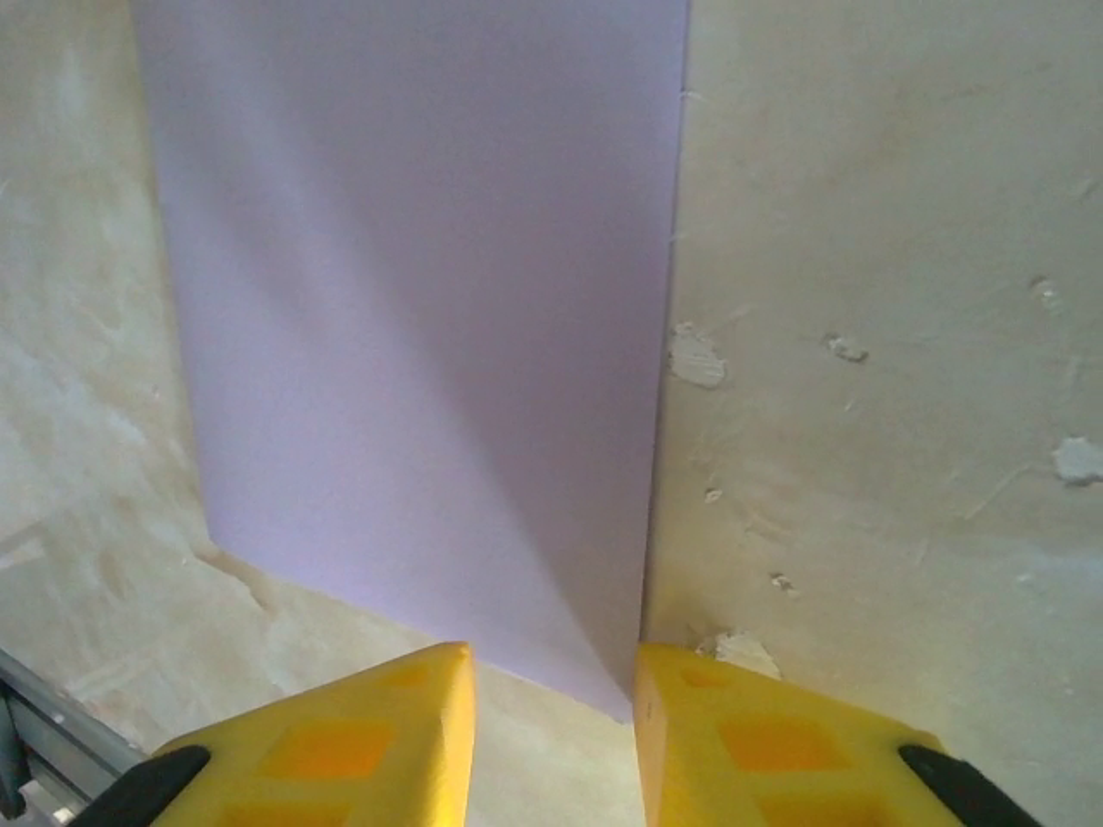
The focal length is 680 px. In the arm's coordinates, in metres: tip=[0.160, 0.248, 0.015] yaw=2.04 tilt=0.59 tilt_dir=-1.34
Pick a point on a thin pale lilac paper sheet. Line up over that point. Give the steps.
Thin pale lilac paper sheet: at (419, 190)
Where the gripper would land: (583, 648)
Offset right in the image ≈ -0.026 m
Offset up in the image ≈ 0.065 m
Image right, in the arm's axes = (cos(yaw), sin(yaw)) = (cos(2.04), sin(2.04)) = (-0.452, 0.892)
Image up, in the arm's axes = (-sin(yaw), cos(yaw)) = (-0.892, -0.452)
Move = offset right × image right + offset up × image up = -0.026 × (-0.452, 0.892) + 0.065 × (-0.892, -0.452) = (-0.046, -0.053) m
New position = tip + move = (0.160, 0.248) + (-0.046, -0.053) = (0.114, 0.195) m
Length of the move = √((-0.046)² + (-0.053)²) = 0.070 m
Already lined up (within 0.02 m)? 0.070 ≥ 0.02, so no
